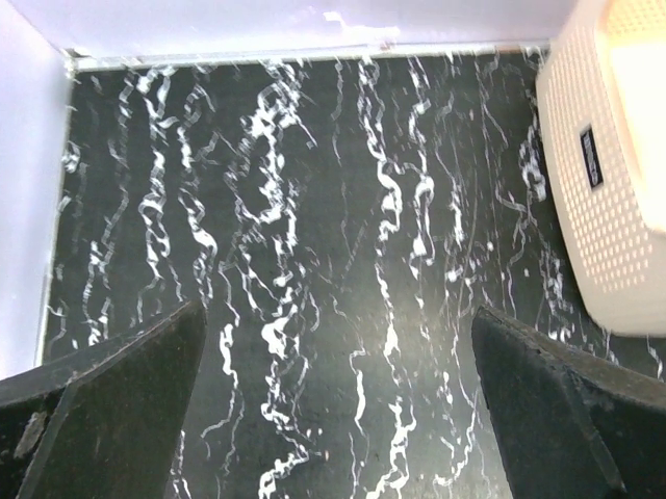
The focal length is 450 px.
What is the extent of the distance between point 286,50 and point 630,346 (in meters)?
0.531

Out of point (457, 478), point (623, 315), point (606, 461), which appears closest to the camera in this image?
point (606, 461)

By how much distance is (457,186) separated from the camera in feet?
1.713

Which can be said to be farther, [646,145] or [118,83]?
[118,83]

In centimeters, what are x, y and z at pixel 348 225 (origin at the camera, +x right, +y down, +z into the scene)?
(1.8, -2.8, 51.7)

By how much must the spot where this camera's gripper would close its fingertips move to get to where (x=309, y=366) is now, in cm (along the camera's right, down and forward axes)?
(-2.6, 10.5, 33.2)

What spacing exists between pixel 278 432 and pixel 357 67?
1.450 ft

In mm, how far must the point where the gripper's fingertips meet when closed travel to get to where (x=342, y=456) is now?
364

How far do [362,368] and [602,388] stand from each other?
1.364ft

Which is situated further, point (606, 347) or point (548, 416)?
point (606, 347)

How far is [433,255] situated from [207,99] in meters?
0.337

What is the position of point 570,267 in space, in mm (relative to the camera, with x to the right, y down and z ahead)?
(265, 20, 493)

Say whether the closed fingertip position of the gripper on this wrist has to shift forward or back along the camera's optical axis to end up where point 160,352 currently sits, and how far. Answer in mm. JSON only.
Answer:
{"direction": "back", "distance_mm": 35}

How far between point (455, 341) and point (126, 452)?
0.425 m

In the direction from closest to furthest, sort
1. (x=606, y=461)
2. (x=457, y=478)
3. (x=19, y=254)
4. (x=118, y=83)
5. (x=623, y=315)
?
(x=606, y=461)
(x=623, y=315)
(x=457, y=478)
(x=19, y=254)
(x=118, y=83)

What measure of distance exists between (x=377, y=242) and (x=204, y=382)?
0.792 ft

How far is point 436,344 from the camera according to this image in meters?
0.480

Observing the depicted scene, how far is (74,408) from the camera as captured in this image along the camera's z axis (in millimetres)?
78

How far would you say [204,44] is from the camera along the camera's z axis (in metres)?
0.571

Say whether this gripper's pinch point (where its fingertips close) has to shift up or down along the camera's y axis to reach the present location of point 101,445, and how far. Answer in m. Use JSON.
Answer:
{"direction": "down", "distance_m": 0.018}

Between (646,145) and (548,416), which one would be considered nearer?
(548,416)

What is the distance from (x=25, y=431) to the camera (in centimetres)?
6.7

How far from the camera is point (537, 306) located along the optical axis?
0.485 m

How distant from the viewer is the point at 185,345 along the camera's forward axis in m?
0.133

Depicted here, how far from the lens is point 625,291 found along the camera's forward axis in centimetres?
39.2

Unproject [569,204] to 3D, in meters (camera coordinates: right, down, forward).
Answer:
(0.250, -0.048, 0.466)

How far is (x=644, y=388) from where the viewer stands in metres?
0.076
